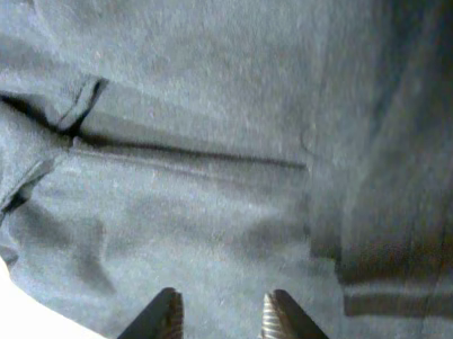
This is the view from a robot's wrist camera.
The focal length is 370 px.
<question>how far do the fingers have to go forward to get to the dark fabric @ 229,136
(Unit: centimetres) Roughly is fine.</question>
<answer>4 centimetres.</answer>
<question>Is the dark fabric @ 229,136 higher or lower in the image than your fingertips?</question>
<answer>Higher.</answer>
